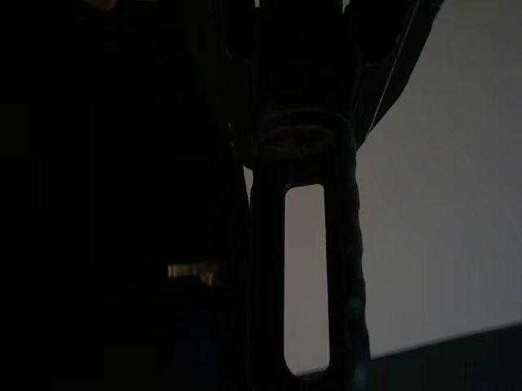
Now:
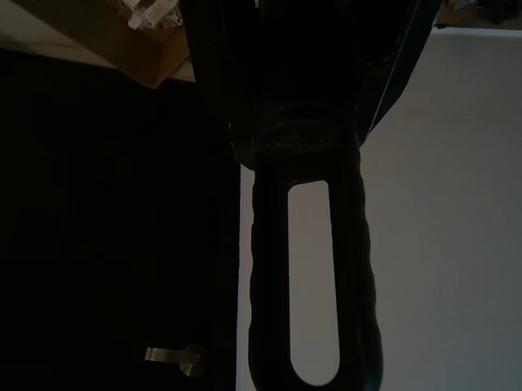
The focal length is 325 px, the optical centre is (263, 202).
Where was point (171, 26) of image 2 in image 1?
out of view
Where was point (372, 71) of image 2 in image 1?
on the gripper
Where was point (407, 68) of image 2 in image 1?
on the gripper
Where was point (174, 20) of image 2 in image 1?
out of view
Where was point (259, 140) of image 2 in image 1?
on the gripper
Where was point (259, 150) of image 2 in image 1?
on the gripper
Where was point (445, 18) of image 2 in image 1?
out of view
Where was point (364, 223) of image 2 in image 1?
on the gripper
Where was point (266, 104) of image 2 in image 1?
on the gripper
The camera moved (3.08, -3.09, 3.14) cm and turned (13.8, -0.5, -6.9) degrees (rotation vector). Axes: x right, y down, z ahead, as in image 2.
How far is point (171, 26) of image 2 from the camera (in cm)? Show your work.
Same point in image 1: out of view, so can't triangulate
Estimated depth ≈ 57.2 cm
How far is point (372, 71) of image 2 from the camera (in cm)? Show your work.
Same point in image 1: it moves with the camera, so can't triangulate
Estimated depth ≈ 6.5 cm
